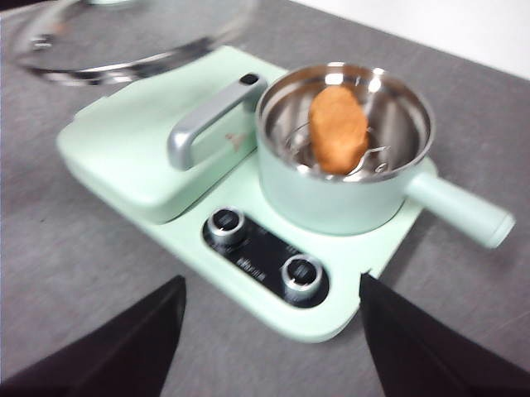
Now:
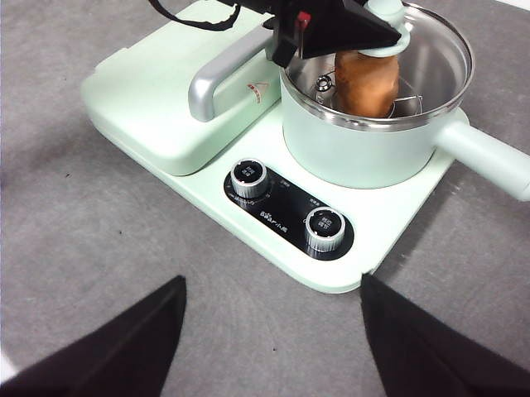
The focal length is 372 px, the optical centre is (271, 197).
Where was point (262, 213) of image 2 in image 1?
[239, 261]
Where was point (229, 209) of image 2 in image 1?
[207, 256]
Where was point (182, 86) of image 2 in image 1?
[162, 135]
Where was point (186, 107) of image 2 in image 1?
[164, 158]
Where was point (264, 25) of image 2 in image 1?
[241, 80]
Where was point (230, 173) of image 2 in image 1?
[208, 220]
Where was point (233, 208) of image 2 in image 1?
[211, 255]
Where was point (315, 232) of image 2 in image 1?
[293, 280]
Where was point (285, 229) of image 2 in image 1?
[262, 276]
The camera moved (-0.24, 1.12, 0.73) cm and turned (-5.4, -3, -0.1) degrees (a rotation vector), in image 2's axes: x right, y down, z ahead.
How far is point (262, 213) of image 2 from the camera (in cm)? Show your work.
Match in image 1: (239, 261)
Lens distortion: small
With the camera's turn undone = (239, 261) rotated by (5.4, 3, 0.1) degrees = (259, 225)
Disparity in y = 225 - 213 = 12 px
Pixels from centre = 225 - 197 = 28 px
Depth = (focal length * move down - pixels from centre * move ahead) / disparity = (372 * 1.12 - 28 * 0.73) / 12 = (416.64 - 20.44) / 12 = 396.2 / 12 = 33.0 cm
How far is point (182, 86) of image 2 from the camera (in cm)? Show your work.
Match in image 1: (162, 135)
Lens distortion: small
With the camera's turn undone = (162, 135) rotated by (5.4, 3, 0.1) degrees = (181, 99)
Disparity in y = 99 - 86 = 13 px
Pixels from centre = 99 - 197 = -98 px
Depth = (focal length * move down - pixels from centre * move ahead) / disparity = (372 * 1.12 - (-98) * 0.73) / 13 = (416.64 - (-71.54)) / 13 = 488.18 / 13 = 37.6 cm
